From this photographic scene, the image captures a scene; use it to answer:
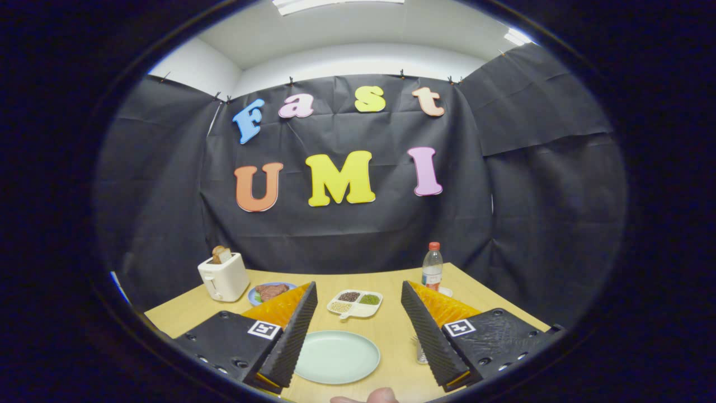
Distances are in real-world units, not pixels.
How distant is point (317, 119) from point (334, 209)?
60.0 cm

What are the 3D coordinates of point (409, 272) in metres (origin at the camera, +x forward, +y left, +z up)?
(0.754, -0.213, -0.352)

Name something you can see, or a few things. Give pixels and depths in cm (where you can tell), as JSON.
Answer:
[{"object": "water bottle", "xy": [432, 267]}, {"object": "wooden table", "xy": [391, 330], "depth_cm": 34.7}, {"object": "pale green plate", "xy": [337, 356]}, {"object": "white toaster", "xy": [224, 278], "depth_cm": 39.6}, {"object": "wire cutlery holder", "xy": [420, 351]}]

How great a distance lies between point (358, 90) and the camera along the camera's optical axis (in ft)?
3.002

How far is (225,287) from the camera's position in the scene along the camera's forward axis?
1.281 feet

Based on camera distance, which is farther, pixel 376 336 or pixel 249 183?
pixel 249 183

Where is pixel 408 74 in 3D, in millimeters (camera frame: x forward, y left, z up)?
(929, -330, 1091)

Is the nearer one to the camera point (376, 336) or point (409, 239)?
point (376, 336)

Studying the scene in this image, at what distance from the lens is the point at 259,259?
85.9 cm

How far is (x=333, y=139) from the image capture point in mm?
913

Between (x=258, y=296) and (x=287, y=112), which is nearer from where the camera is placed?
(x=258, y=296)

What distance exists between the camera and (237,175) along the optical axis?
0.845 m

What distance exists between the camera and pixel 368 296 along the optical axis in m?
0.531

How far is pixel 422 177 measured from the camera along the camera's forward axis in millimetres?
946

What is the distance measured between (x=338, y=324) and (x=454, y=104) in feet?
4.741

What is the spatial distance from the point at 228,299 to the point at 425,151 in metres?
1.219

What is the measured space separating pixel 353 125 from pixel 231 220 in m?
0.941

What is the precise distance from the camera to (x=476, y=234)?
91.6 cm
